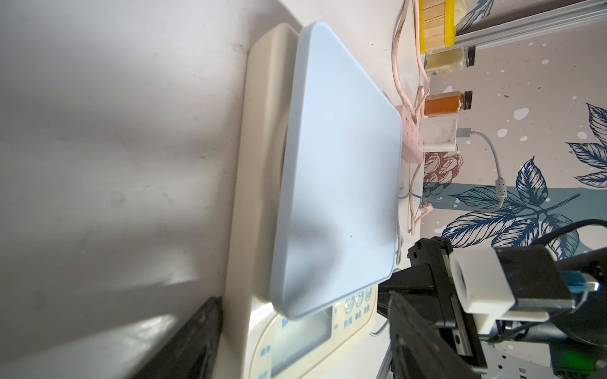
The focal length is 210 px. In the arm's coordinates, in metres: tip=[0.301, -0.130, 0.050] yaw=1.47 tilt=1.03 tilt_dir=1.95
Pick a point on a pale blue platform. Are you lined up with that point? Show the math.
Pale blue platform: pixel (341, 164)
Going straight down, the gripper lands at: (302, 305)
Offset right in the picture ~ 0.030 m
Offset up in the picture ~ 0.060 m
Picture right, in the arm's axes = (cos(yaw), sin(yaw)) = (cos(1.47), sin(1.47)) = (0.101, 0.995)
Picture up, in the arm's axes = (-sin(yaw), cos(yaw)) = (-0.995, 0.101)
Move = offset right * picture right + offset up * picture up = 0.030 * (0.101, 0.995) + 0.060 * (-0.995, 0.101) = (-0.057, 0.036) m
Goal = tip + move = (0.301, -0.130) + (-0.057, 0.036) = (0.244, -0.094) m
Distance to move = sqrt((-0.057)**2 + 0.036**2) = 0.067 m
Lined up (within 0.02 m)? 0.067 >= 0.02, so no
